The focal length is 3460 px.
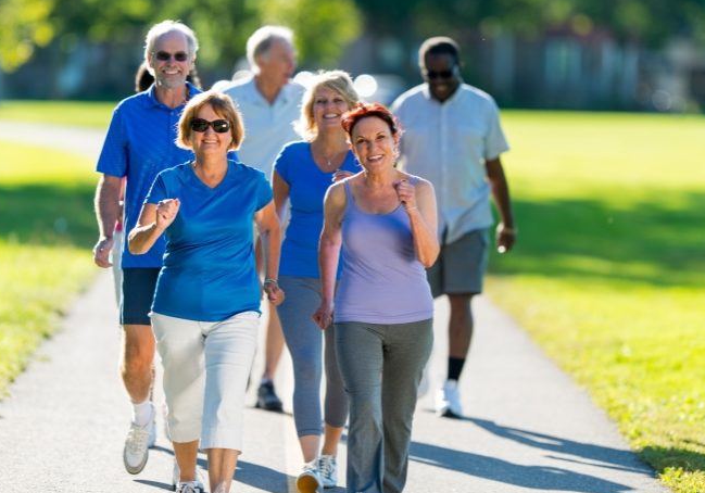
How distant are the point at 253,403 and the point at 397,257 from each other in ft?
21.2

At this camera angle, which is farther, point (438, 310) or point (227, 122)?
point (438, 310)

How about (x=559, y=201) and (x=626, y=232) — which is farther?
(x=559, y=201)

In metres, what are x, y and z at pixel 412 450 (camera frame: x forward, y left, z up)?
(16.99, -0.29, -1.00)

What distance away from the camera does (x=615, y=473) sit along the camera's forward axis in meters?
15.9

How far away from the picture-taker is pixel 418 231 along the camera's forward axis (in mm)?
12882

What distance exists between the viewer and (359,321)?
42.9 ft

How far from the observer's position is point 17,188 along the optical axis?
57.6 meters

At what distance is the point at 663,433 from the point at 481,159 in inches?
88.0

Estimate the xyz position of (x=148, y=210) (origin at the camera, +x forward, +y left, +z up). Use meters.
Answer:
(13.00, 0.77, 0.14)

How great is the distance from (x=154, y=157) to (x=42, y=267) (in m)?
19.0

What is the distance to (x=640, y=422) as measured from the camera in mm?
18543

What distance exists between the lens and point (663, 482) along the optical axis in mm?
15442

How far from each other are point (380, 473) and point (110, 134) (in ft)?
7.74

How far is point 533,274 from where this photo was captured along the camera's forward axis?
119 feet

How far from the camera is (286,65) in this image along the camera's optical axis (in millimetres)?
18280

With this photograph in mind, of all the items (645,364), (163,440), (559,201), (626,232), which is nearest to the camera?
(163,440)

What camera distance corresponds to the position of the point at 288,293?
15.2m

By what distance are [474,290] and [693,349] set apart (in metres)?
5.72

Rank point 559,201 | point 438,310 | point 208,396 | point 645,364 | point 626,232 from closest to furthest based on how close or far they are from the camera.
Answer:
point 208,396 < point 645,364 < point 438,310 < point 626,232 < point 559,201

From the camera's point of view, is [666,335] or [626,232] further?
[626,232]

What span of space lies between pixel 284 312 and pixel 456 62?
4.14 metres

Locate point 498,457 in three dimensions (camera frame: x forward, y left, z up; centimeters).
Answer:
(1669, -70, -102)
